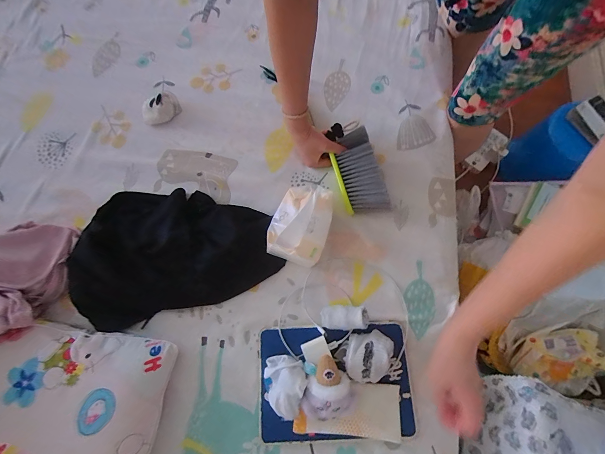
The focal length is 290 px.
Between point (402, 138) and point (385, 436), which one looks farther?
point (402, 138)

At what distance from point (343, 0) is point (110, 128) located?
659 millimetres

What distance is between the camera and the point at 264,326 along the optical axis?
52.2cm

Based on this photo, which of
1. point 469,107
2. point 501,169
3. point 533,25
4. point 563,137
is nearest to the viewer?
point 533,25

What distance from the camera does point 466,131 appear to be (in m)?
0.628

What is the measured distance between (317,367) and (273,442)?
0.478ft

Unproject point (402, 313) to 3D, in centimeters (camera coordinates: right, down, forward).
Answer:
(17.6, 15.3, 51.0)

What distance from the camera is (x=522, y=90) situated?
1.696 ft

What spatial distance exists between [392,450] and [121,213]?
0.640 metres

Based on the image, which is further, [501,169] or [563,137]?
[501,169]

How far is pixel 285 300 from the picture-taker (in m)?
0.535

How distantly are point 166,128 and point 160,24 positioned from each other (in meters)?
0.310

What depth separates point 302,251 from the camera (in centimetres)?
50.4

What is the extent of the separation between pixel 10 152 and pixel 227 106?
488 millimetres

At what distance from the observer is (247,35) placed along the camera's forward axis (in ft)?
2.419

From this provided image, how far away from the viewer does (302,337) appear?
19.87 inches

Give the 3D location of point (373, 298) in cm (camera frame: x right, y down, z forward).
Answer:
(12.9, 13.0, 52.4)

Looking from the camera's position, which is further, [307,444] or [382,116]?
[382,116]

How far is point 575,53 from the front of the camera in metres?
0.442

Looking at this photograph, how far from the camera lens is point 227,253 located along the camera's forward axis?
0.524 m

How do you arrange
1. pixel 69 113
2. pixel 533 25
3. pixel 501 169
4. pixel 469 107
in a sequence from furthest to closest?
pixel 501 169 → pixel 69 113 → pixel 469 107 → pixel 533 25

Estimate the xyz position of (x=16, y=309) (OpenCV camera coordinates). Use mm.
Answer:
(-476, 138, 481)

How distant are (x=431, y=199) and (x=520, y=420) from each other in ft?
1.321
